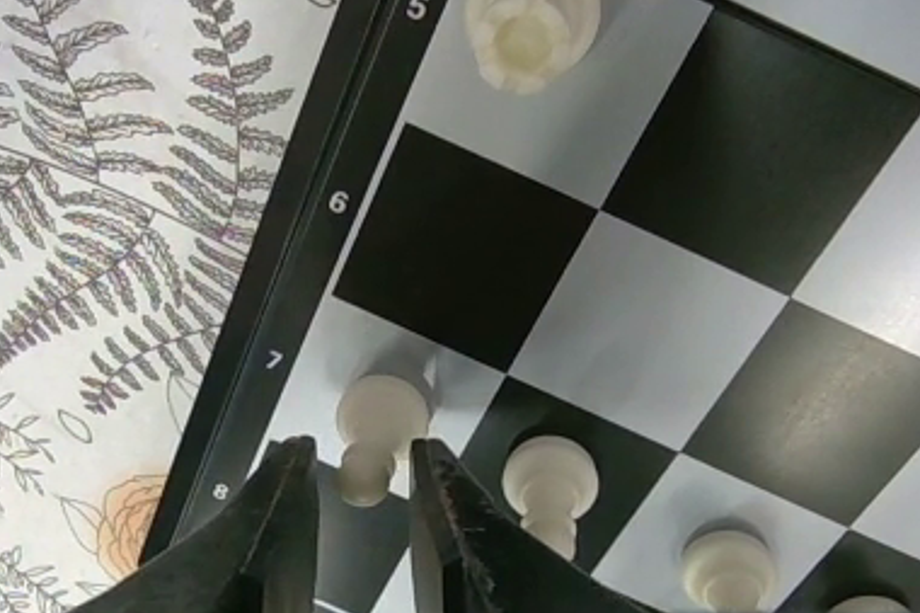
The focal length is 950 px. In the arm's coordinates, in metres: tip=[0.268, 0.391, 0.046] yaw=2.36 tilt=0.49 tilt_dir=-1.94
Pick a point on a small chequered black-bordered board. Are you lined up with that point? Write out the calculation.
Small chequered black-bordered board: pixel (797, 255)
Spot straight below the gripper: (359, 461)
Error right in the image ≈ 0.062 m
Error up in the image ≈ 0.034 m
Image right, in the arm's axes = (cos(yaw), sin(yaw)) = (cos(2.36), sin(2.36)) = (-0.710, 0.704)
Image up, in the arm's axes = (-sin(yaw), cos(yaw)) = (-0.704, -0.710)
Move = error right × image right + error up × image up = 0.062 × (-0.710, 0.704) + 0.034 × (-0.704, -0.710) = (-0.068, 0.020) m
New position = tip + move = (0.268, 0.391) + (-0.068, 0.020) = (0.200, 0.411) m
Distance to move = √((-0.068)² + 0.020²) = 0.071 m
Lined up (within 0.02 m)? 0.071 ≥ 0.02, so no
